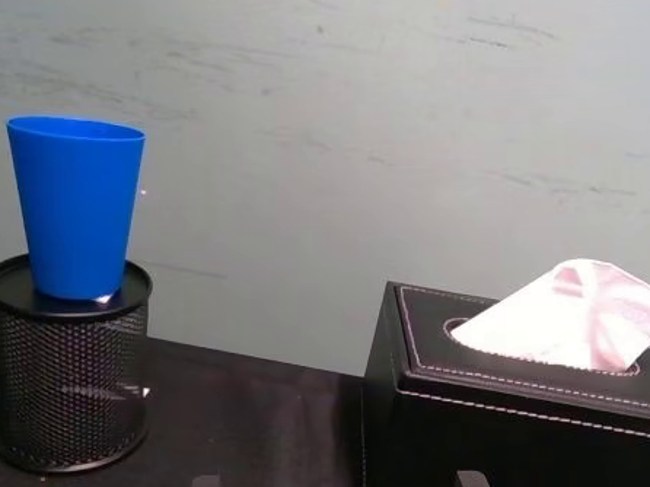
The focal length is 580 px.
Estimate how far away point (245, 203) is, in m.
0.677
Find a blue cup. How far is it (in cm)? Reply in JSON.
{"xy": [75, 166], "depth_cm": 25.3}
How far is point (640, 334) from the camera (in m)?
0.313
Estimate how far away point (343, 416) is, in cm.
39.9
